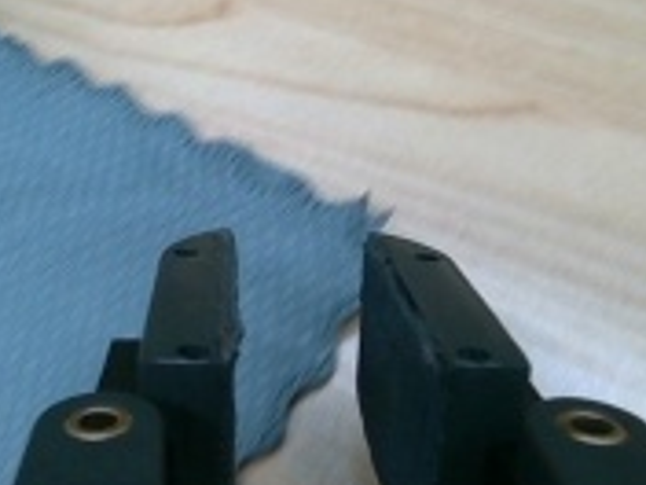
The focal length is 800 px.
Please compare the spot at pixel (104, 270) and the spot at pixel (570, 1) and say which is nearer to the camera.
The spot at pixel (104, 270).
How far is the spot at pixel (453, 295) from me, looking through this camera?
86 mm.
Could you estimate how far the spot at pixel (38, 281) is from the camera?
137 mm.
Is distance camera to the spot at pixel (537, 27) smaller than 100 mm?
Nope.
Report the depth value at the spot at pixel (552, 31).
159 mm.
